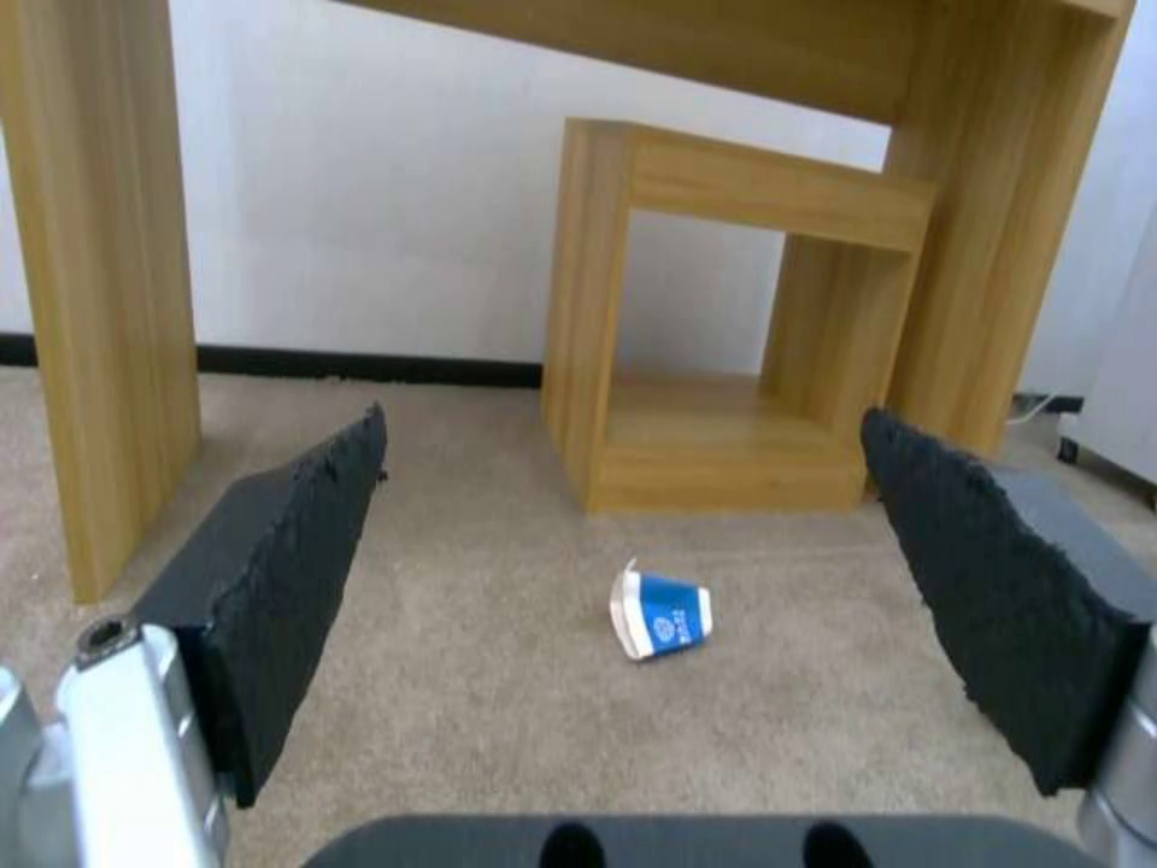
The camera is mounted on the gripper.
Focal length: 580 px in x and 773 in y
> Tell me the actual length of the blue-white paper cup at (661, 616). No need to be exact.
13 centimetres
